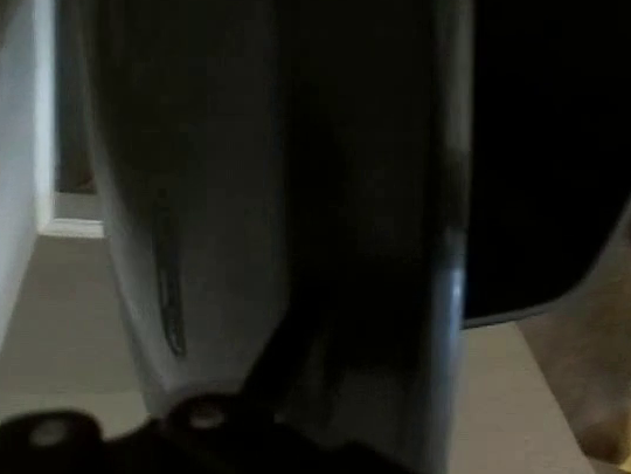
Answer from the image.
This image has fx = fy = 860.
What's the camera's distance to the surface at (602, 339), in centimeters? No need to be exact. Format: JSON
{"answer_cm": 132}
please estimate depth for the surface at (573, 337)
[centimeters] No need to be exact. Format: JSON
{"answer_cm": 131}
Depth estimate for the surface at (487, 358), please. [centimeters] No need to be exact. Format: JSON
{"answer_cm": 91}
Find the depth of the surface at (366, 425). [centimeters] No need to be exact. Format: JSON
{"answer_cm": 16}
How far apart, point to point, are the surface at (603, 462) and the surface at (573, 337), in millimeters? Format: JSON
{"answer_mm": 303}
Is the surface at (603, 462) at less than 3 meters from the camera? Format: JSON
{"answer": true}
